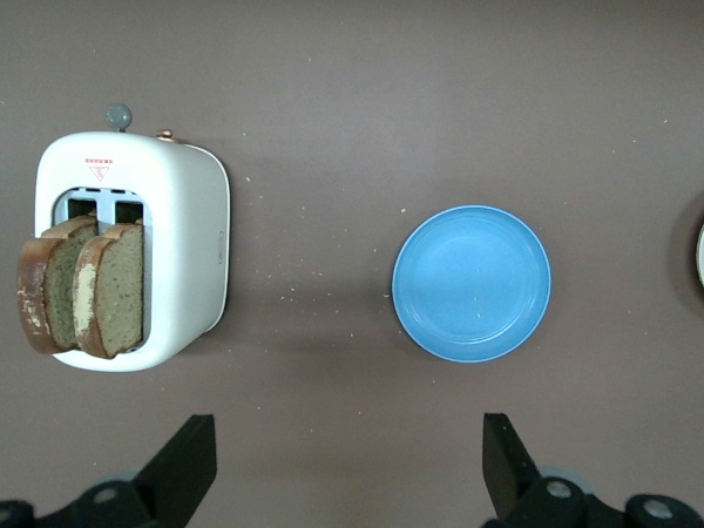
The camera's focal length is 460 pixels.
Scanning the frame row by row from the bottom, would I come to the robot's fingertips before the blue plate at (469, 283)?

Yes.

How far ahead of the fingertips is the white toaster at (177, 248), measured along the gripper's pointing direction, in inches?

Roughly 10.1 in ahead of the tips.

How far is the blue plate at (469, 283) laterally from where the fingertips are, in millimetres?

Just about 125 mm right.

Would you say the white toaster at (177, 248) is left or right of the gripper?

Confirmed: left.

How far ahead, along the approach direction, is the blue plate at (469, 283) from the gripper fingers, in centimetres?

About 41.7 cm.

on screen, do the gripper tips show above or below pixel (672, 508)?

In the camera image, the gripper tips are above pixel (672, 508).

